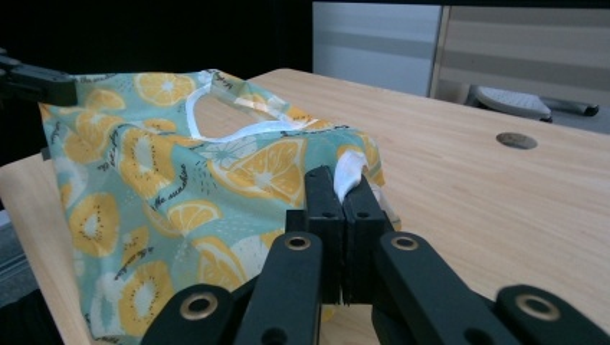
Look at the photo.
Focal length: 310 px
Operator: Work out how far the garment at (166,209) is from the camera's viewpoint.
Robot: approx. 0.176 metres
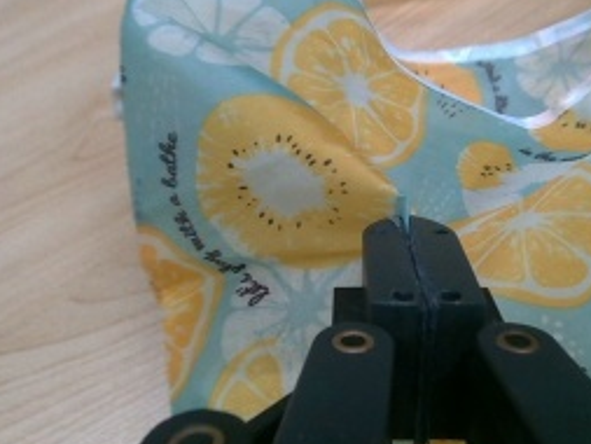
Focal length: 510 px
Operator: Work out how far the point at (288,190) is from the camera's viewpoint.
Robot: approx. 0.132 metres
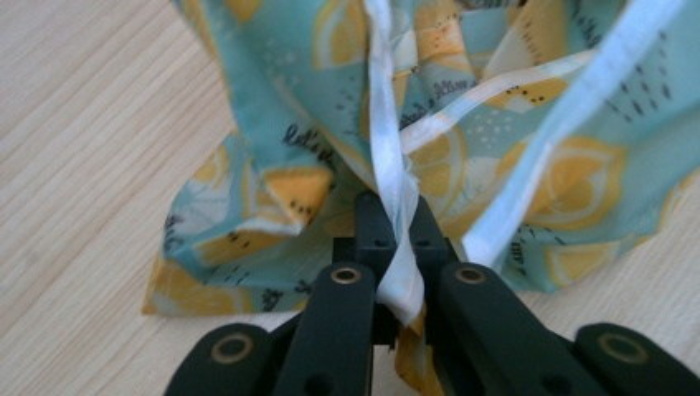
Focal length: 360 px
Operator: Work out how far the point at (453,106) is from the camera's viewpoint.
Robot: approx. 0.113 metres
